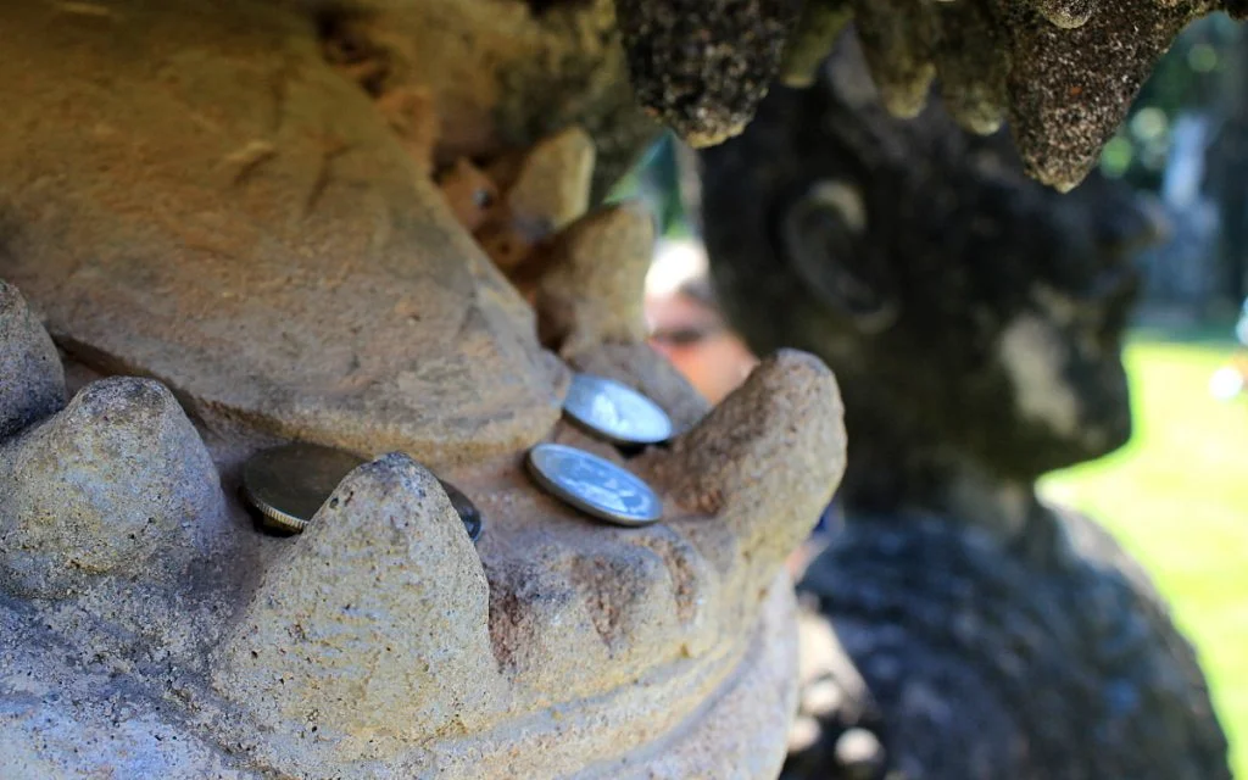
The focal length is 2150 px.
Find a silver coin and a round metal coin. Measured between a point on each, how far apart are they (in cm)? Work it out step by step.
Silver coin: pixel (315, 483), depth ≈ 26.2 cm
Round metal coin: pixel (594, 485), depth ≈ 28.5 cm
Gap in the image plane ≈ 3.4 cm
Depth gap = 28.5 - 26.2 = 2.3 cm
Total distance = √(gap in the image plane² + depth gap²) = √(3.4² + 2.3²) = 4.1 cm
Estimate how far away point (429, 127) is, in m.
0.358
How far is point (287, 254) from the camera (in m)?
0.289
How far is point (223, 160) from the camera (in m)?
0.294
